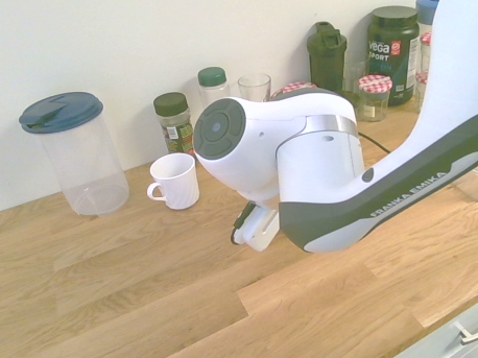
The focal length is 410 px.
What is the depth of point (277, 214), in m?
0.60
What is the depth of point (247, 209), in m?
0.56
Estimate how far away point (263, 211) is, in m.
0.57
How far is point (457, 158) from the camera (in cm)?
31.0
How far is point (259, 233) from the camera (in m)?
0.58
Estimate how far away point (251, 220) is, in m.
0.57
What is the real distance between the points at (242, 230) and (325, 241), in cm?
19.6
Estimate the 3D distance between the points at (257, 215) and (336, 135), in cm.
20.1
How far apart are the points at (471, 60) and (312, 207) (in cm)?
19.0
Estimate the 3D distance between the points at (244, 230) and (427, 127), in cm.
32.9
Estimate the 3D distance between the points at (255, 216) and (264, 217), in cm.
1.3
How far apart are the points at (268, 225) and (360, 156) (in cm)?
21.7
